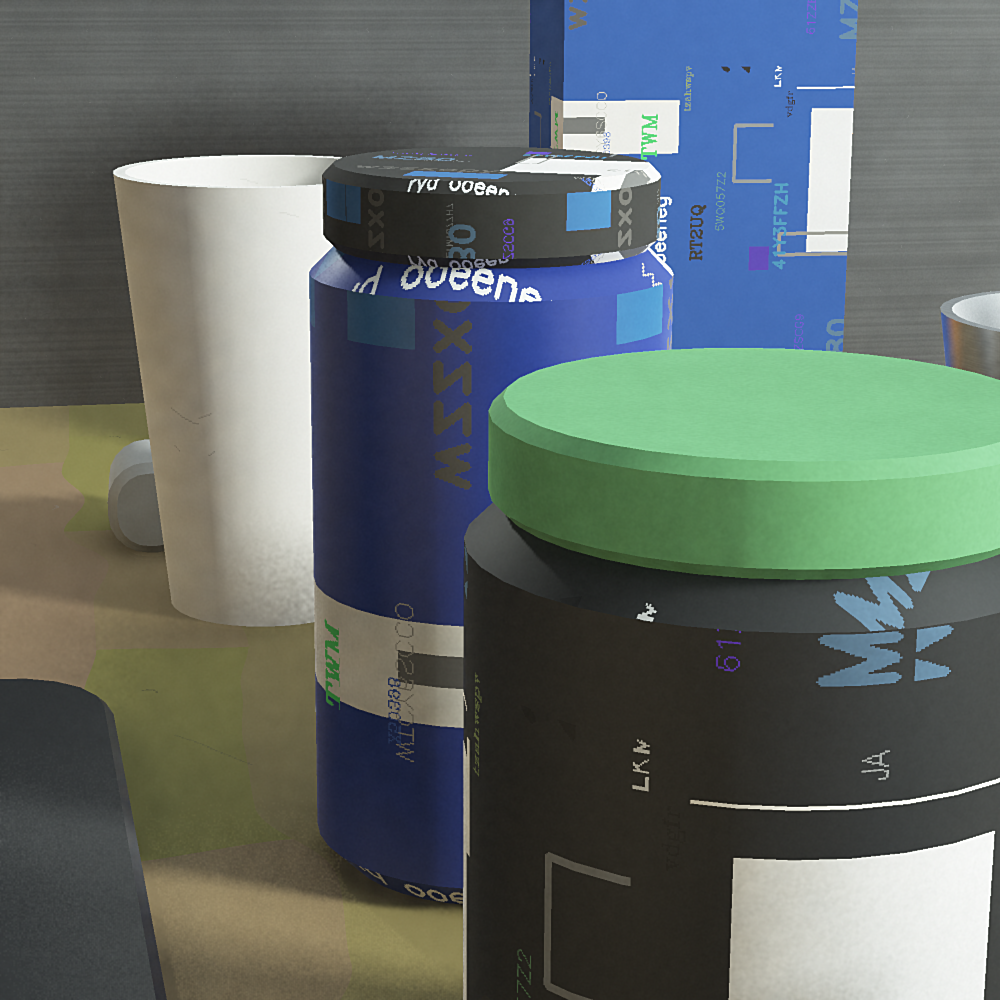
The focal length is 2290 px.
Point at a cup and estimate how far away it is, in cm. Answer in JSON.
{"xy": [228, 373], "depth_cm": 56.9}
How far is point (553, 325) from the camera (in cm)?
39.6
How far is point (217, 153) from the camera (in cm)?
94.1
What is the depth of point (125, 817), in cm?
44.4
